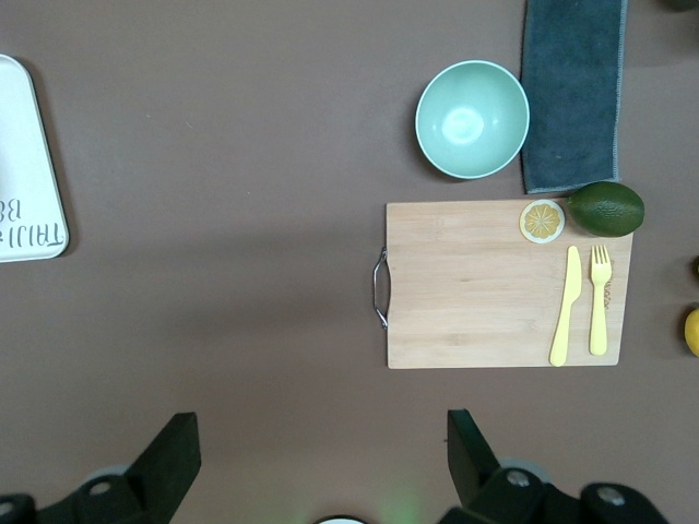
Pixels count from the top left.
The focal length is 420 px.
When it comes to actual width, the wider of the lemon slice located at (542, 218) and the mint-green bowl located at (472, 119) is the mint-green bowl.
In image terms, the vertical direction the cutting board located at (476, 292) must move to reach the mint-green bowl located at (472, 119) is up.
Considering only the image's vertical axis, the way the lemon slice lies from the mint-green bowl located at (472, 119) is down.
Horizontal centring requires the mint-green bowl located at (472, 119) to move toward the left.
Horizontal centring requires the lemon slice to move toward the left.
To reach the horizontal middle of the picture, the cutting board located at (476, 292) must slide left.
